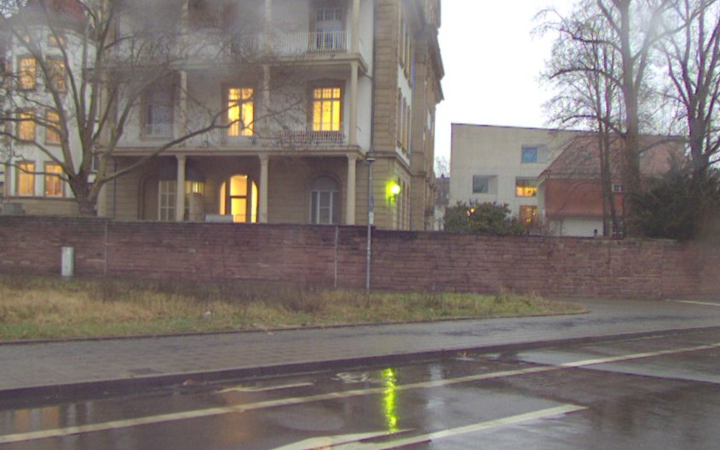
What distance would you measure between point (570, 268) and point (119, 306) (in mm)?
21361

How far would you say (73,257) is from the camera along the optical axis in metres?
32.0

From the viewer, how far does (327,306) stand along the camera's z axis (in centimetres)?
1857

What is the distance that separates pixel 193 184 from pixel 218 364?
3284cm

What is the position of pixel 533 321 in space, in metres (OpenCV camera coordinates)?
(3.77, 2.06, 18.83)

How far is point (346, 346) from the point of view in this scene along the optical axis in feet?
42.8

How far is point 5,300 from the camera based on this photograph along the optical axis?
15.0m

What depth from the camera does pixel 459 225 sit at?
104ft

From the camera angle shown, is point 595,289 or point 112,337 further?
point 595,289

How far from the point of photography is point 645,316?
2252 centimetres

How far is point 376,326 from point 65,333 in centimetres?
644

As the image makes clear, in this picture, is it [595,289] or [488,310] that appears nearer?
[488,310]

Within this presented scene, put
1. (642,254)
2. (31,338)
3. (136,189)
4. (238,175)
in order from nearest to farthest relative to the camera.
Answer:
(31,338) → (642,254) → (136,189) → (238,175)

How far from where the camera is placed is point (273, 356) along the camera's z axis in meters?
11.6

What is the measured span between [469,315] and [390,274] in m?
11.7

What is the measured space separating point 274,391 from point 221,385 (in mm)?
833

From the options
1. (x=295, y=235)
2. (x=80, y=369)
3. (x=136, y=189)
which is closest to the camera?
(x=80, y=369)

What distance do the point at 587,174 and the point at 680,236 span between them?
999 inches

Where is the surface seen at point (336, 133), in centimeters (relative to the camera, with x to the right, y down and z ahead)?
(-130, -449, 4321)

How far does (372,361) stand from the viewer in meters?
12.6

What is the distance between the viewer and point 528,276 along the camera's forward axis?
31839 mm

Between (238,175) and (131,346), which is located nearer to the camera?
(131,346)

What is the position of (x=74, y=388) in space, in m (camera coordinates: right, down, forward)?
(-3.19, 1.76, 8.91)
